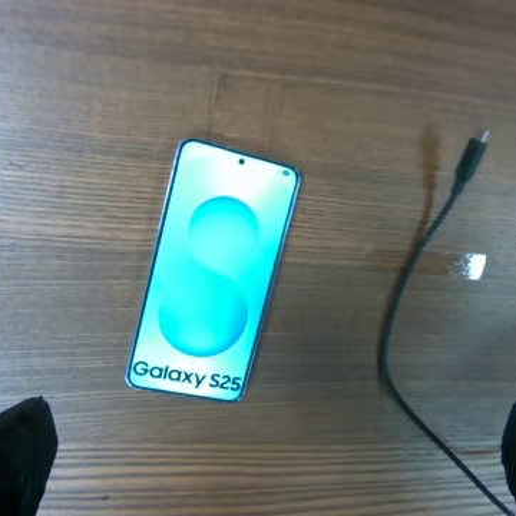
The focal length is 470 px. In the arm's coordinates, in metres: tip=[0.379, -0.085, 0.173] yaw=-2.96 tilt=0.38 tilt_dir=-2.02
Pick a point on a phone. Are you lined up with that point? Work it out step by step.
Phone: pixel (232, 188)
Spot straight below the gripper: (212, 272)
Offset right in the image ≈ 0.012 m
Offset up in the image ≈ 0.048 m
Image right, in the arm's axes = (cos(yaw), sin(yaw)) = (cos(-2.96), sin(-2.96)) = (-0.984, -0.181)
Image up, in the arm's axes = (-sin(yaw), cos(yaw)) = (0.181, -0.984)
Move = offset right × image right + offset up × image up = 0.012 × (-0.984, -0.181) + 0.048 × (0.181, -0.984) = (-0.003, -0.049) m
Target = tip + move = (0.379, -0.085) + (-0.003, -0.049) = (0.376, -0.134) m
Distance to move = √((-0.003)² + (-0.049)²) = 0.049 m
Lined up (within 0.02 m)? 0.049 ≥ 0.02, so no
